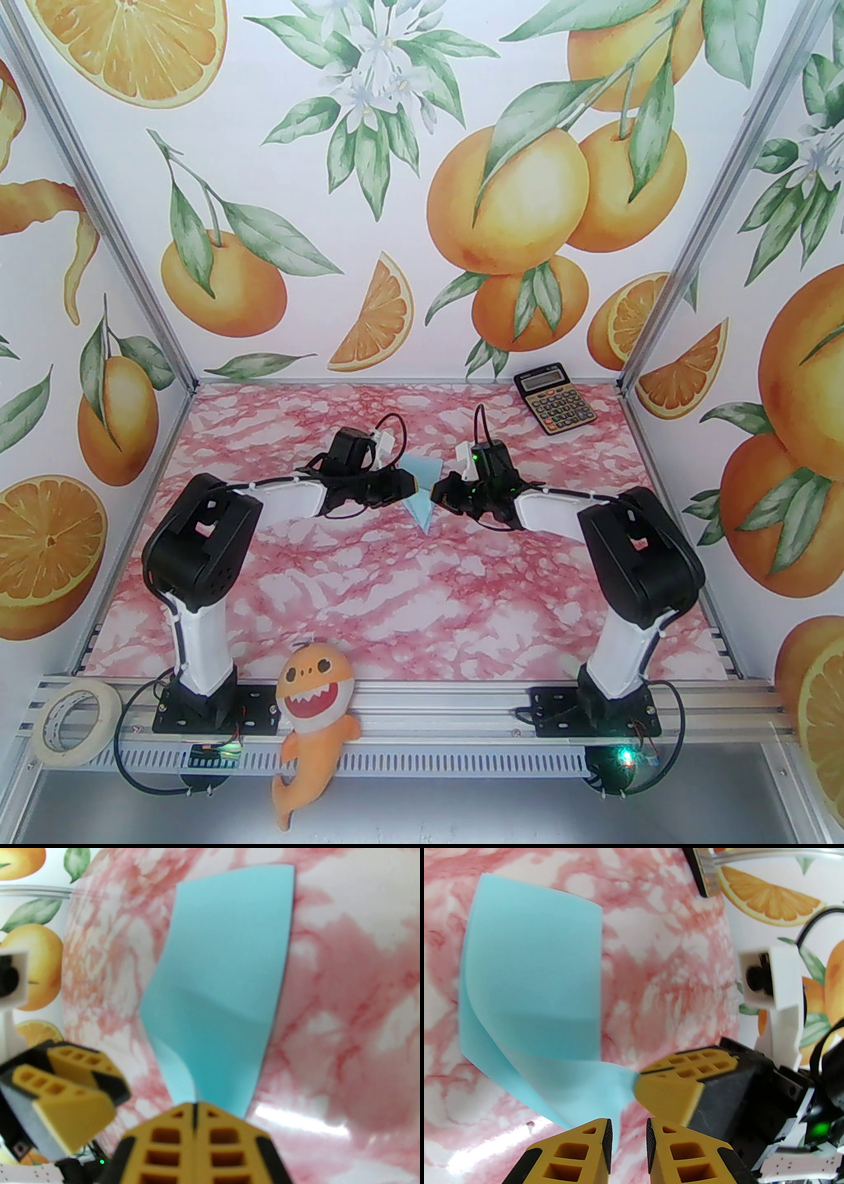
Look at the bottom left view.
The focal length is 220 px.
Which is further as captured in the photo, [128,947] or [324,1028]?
[128,947]

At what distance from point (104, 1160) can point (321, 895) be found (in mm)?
603

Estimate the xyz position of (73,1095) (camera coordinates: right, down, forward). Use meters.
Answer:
(-0.058, 0.041, 0.083)

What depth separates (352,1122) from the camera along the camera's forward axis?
74 mm

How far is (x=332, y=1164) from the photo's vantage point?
7.7 centimetres

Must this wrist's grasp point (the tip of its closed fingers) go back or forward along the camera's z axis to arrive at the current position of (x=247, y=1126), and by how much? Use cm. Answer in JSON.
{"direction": "back", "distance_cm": 2.2}

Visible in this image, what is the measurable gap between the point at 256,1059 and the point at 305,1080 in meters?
0.031

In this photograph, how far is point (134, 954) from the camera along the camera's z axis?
0.204 m

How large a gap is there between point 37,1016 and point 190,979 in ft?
2.085

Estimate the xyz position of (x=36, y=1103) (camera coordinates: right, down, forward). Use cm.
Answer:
(-7.2, 4.2, 6.9)

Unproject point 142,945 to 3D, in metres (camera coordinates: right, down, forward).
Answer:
(-0.051, -0.059, 0.193)

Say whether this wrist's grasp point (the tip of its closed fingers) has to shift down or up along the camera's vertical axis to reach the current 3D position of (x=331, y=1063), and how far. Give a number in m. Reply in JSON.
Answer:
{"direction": "up", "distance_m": 0.023}

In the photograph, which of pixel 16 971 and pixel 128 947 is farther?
pixel 128 947

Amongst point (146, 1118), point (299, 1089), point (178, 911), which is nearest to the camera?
point (299, 1089)

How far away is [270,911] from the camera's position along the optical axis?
0.103m

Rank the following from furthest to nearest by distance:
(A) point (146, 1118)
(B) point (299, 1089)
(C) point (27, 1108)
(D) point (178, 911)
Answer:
(A) point (146, 1118), (D) point (178, 911), (B) point (299, 1089), (C) point (27, 1108)

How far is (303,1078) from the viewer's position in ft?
0.314

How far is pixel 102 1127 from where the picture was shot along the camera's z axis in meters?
0.086

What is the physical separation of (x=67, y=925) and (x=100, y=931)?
351mm

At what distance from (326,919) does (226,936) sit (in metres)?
0.061

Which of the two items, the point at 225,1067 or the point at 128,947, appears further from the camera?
the point at 128,947

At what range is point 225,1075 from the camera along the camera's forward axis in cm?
13.1

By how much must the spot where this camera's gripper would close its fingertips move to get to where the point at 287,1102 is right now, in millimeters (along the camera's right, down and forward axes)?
(45, 1, 12)

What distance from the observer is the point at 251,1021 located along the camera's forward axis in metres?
0.116

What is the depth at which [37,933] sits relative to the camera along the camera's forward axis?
1.663 ft

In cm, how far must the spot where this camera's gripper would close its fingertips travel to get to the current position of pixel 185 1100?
7.4
